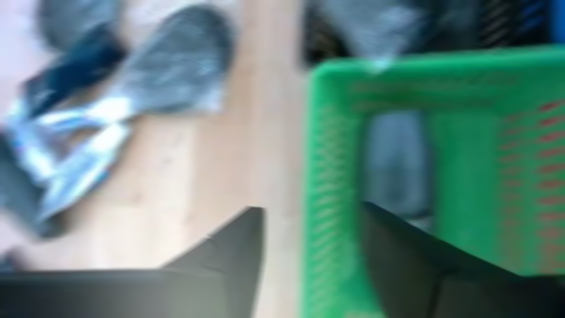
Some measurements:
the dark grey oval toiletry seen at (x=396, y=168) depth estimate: 14.5 cm.
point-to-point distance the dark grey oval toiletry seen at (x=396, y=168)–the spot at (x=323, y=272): 6.9 cm.
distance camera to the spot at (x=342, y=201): 17.6 cm.
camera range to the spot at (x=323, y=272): 15.8 cm.
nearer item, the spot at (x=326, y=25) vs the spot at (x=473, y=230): The spot at (x=326, y=25).
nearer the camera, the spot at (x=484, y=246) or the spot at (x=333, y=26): The spot at (x=333, y=26).
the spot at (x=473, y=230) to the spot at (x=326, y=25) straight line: 14.1 cm.
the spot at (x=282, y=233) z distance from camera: 19.7 cm.
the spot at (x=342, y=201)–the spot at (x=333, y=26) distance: 9.9 cm.
